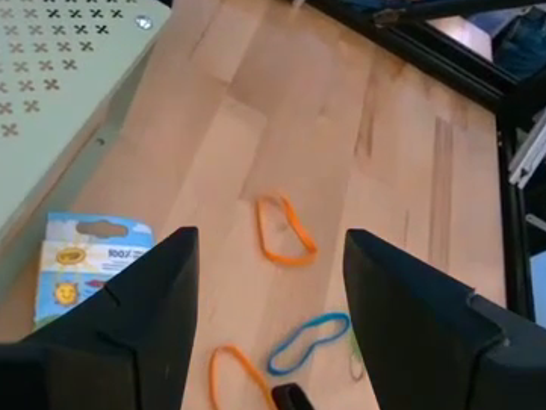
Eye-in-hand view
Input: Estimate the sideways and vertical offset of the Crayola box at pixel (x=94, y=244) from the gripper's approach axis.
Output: Go 3.6in left and 3.9in down.
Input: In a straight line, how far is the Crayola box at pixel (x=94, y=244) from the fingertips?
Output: About 8.8in from the Crayola box.
